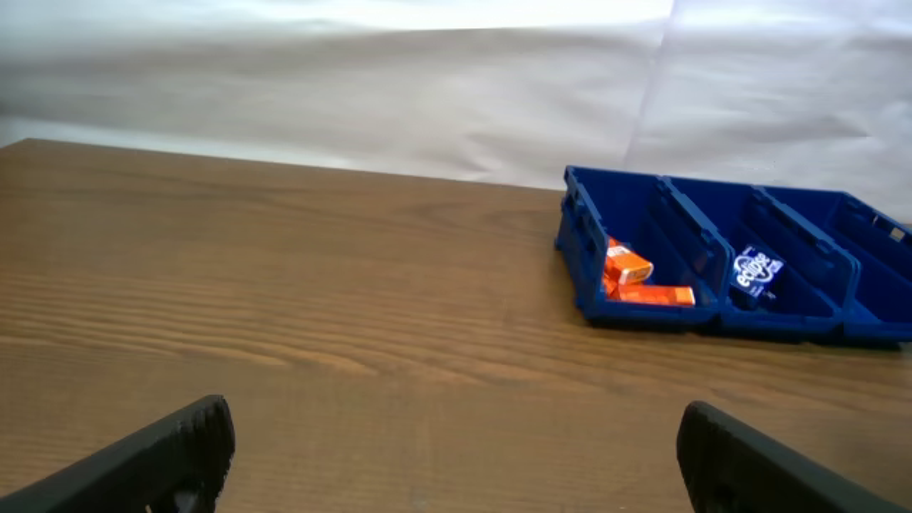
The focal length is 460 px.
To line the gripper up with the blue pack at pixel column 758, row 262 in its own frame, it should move 24.9 cm to the right and 10.5 cm down.
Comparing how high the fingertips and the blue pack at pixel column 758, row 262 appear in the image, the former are lower.
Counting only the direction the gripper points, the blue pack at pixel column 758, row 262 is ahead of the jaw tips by 29.4 cm.
